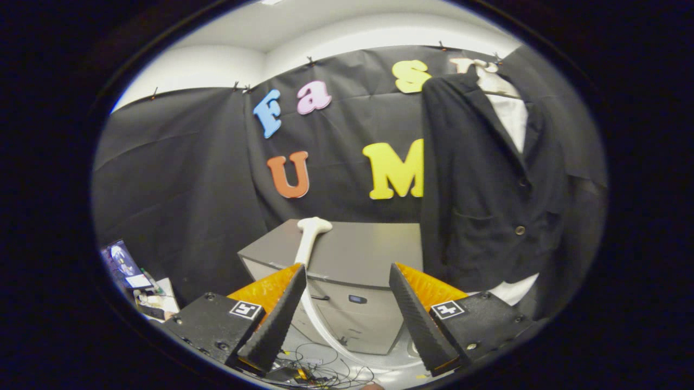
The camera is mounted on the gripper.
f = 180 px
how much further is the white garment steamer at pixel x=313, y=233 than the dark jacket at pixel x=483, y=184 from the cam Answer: 19.2cm
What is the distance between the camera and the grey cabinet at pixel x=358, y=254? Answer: 42.7cm
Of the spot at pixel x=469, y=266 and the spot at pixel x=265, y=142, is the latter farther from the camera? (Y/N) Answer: Y
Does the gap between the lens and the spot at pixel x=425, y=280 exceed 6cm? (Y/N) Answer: Y
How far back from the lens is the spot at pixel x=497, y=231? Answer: 29.3cm
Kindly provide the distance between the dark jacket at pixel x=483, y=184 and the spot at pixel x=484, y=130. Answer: 13.7cm
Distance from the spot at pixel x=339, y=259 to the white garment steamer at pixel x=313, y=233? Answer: 12.8cm
